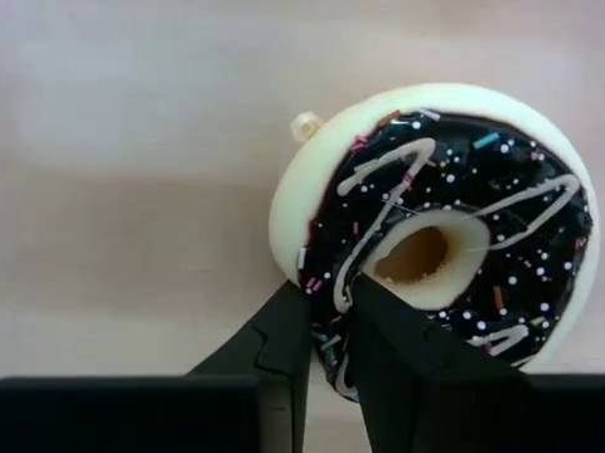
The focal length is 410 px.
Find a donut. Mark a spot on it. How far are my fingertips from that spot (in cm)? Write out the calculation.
Where the fingertips would meet: at (335, 293), depth ≈ 10.9 cm
Donut: at (434, 196), depth ≈ 8.9 cm
Forward = object depth - fingertip depth = 8.9 - 10.9 = -2.0 cm
Right of the fingertips ≈ 2.0 cm
Down from the fingertips ≈ -2.4 cm
Straight-line distance = √(forward² + right² + down²) = √((-2.0)² + 2.0² + (-2.4)²) = 3.7 cm
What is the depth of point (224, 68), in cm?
10.8
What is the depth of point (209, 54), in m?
0.107
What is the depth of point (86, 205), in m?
0.118
